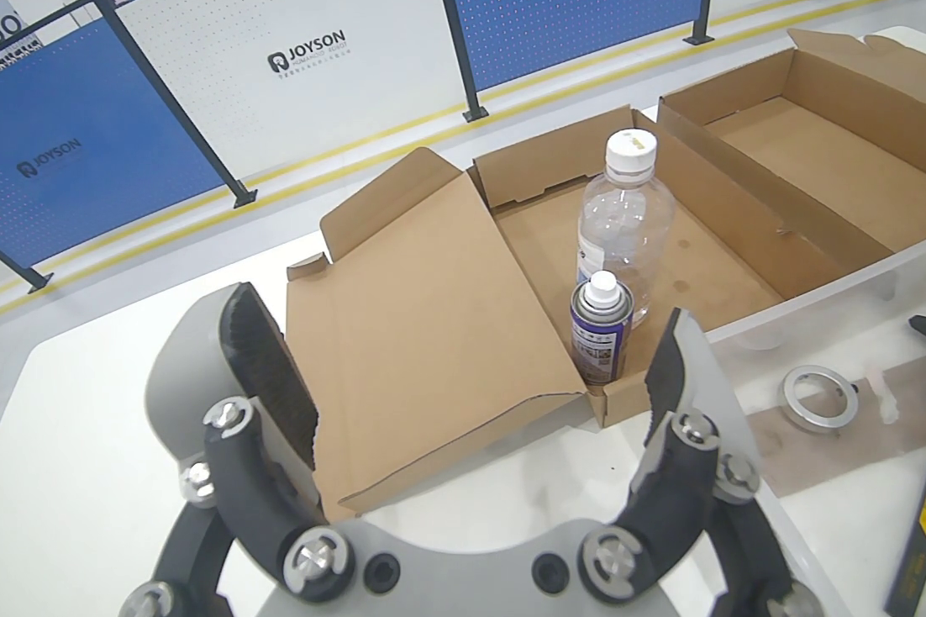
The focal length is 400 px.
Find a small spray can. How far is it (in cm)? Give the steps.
Location: (599, 332)
Edge pixels: (570, 322), (629, 333)
Span in pixels = √((629 − 570)² + (333 − 322)²) = 60 px
Real span ≈ 4.2 cm
Depth = focal length × real span ÷ span in pixels = 400 × 4.2 ÷ 60 = 28.0 cm
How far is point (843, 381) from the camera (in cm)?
28.5
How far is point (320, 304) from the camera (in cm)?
47.5
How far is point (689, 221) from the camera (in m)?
0.434
